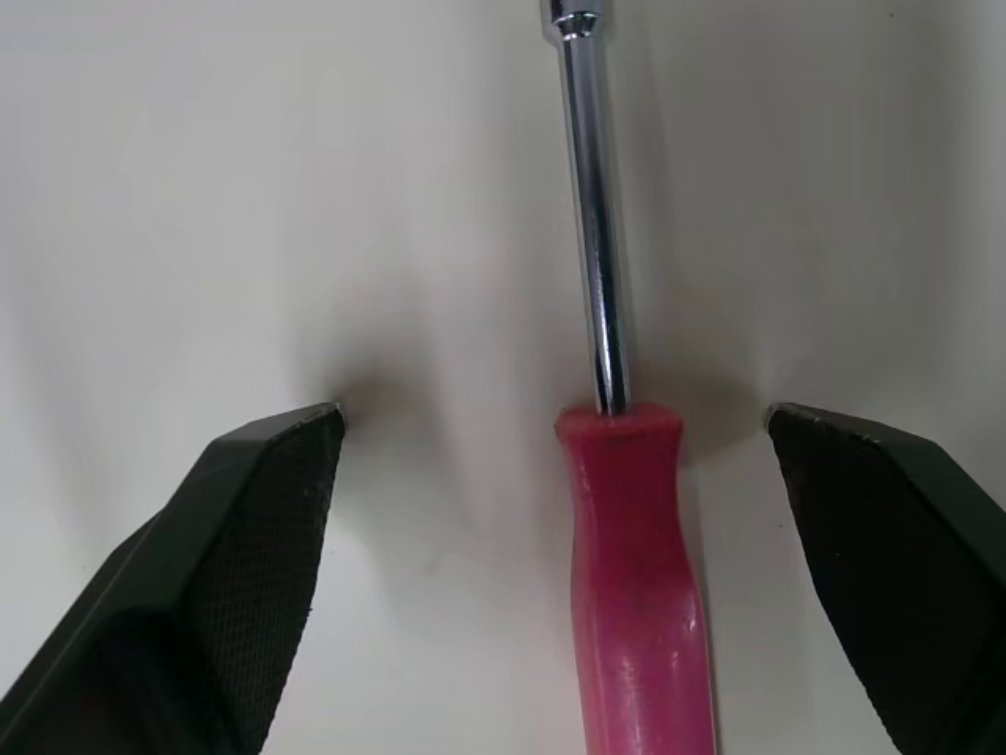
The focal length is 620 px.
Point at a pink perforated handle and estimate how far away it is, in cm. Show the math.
Location: (637, 601)
Endpoints: (573, 587), (693, 577)
Size in the image = √((693 − 573)² + (587 − 577)²) = 120 px
Real size ≈ 1.8 cm
Depth = focal length × real size / size in the image = 620 × 1.8 / 120 = 9.3 cm
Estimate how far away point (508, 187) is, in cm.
9.5
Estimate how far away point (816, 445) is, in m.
0.085
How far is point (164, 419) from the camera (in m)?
0.100
